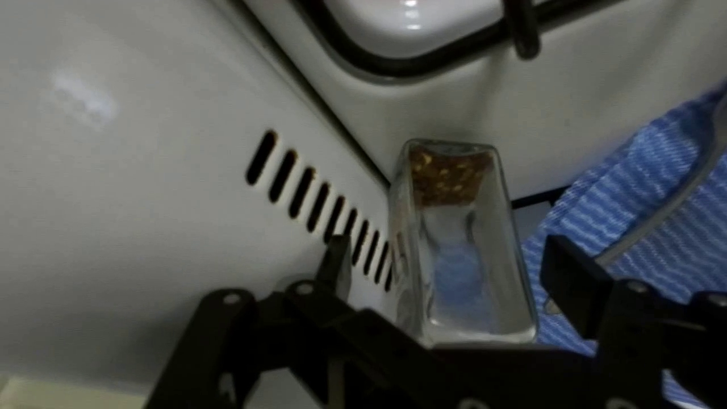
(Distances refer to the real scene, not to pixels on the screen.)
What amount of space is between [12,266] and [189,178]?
1.67 inches

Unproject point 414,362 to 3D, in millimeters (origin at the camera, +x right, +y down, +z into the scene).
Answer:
(9, 31, 81)

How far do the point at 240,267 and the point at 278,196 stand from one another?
27mm

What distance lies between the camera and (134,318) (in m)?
0.096

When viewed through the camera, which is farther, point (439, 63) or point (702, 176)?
point (702, 176)

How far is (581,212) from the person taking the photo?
7.40 inches

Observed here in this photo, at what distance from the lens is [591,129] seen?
0.564 ft

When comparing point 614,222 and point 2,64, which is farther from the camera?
point 614,222

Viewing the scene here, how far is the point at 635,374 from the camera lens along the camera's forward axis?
0.255 feet

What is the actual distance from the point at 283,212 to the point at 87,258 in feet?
0.193

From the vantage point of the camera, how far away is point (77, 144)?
0.089 meters

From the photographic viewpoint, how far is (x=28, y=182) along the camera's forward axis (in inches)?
3.22

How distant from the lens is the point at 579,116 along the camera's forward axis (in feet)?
0.545

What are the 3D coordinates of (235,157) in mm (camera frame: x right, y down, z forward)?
(-39, -14, 123)

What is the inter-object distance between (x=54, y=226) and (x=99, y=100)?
0.030 m

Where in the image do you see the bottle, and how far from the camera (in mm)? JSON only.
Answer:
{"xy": [463, 245], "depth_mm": 154}

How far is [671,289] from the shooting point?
0.718 feet

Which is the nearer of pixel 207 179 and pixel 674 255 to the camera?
pixel 207 179
